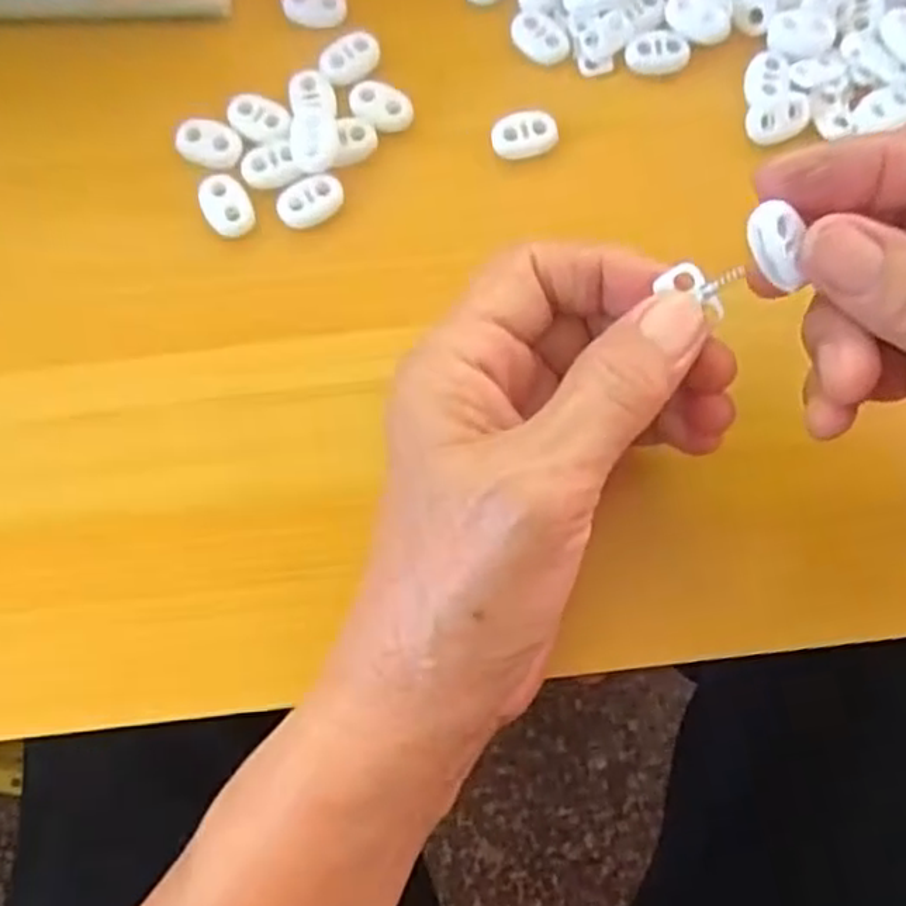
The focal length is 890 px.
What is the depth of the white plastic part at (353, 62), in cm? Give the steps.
Endpoints: (326, 77), (375, 37)
Physical span ≈ 2.2 cm
Span in pixels = √((375 − 326)² + (77 − 37)²) = 63 px
Depth = focal length × physical span ÷ span in pixels = 890 × 2.2 ÷ 63 = 31.1 cm
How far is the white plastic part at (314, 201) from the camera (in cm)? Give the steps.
Endpoints: (278, 217), (342, 186)
Physical span ≈ 2.4 cm
Span in pixels = √((342 − 278)² + (217 − 186)²) = 71 px
Depth = focal length × physical span ÷ span in pixels = 890 × 2.4 ÷ 71 = 30.1 cm
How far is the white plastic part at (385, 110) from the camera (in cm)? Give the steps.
Endpoints: (348, 105), (413, 105)
Physical span ≈ 2.2 cm
Span in pixels = 413 − 348 = 65 px
Depth = focal length × physical span ÷ span in pixels = 890 × 2.2 ÷ 65 = 30.1 cm
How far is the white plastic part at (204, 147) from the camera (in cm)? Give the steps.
Endpoints: (174, 144), (243, 144)
Physical span ≈ 2.3 cm
Span in pixels = 243 − 174 = 69 px
Depth = focal length × physical span ÷ span in pixels = 890 × 2.3 ÷ 69 = 29.7 cm
